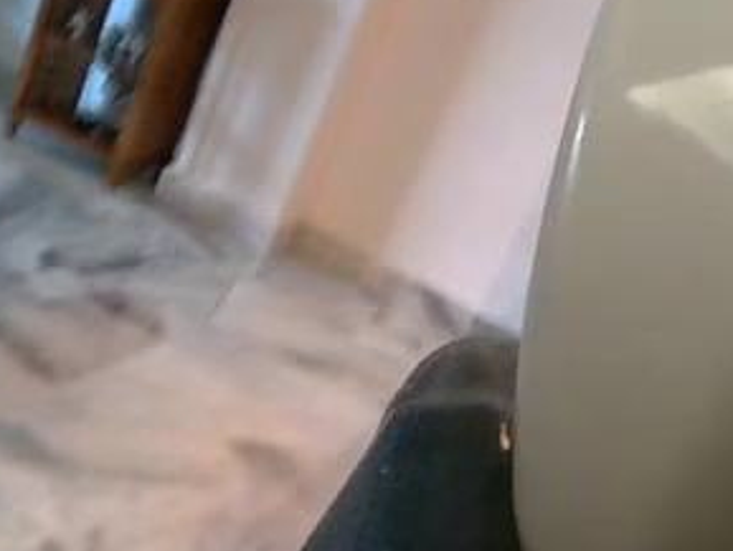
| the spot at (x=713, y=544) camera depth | 5.4 centimetres |
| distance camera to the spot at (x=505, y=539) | 6.0 centimetres |
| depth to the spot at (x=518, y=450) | 6.0 centimetres |
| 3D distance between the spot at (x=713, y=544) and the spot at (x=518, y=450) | 1.3 centimetres |
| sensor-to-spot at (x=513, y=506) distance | 6.1 centimetres |
